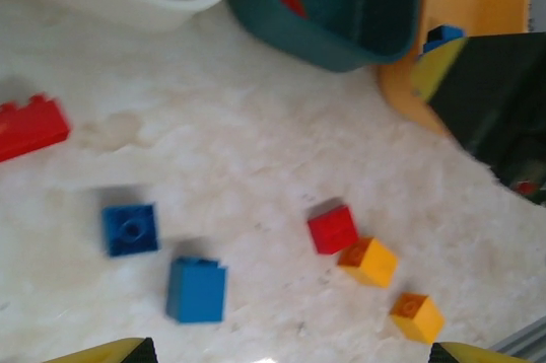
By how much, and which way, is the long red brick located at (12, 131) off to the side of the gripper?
Left 15.1 centimetres
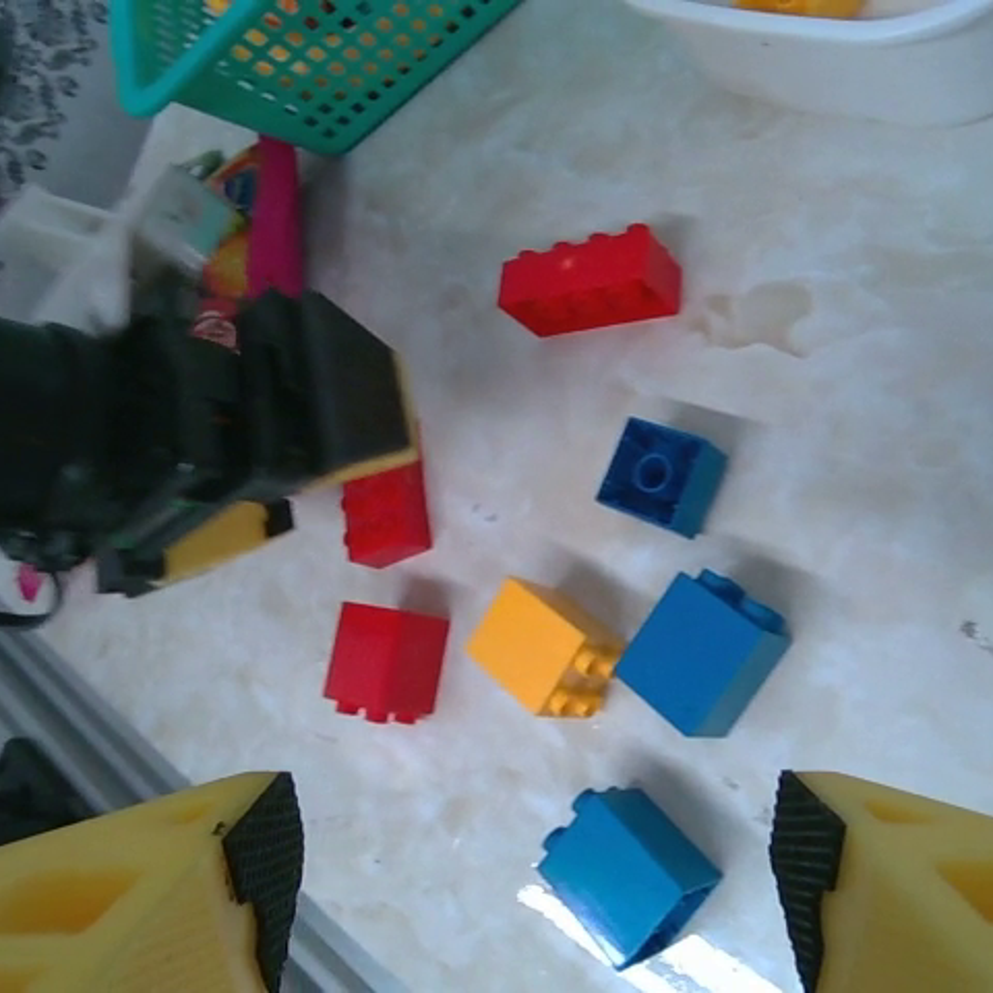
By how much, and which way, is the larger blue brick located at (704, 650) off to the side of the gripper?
Right 5.0 centimetres
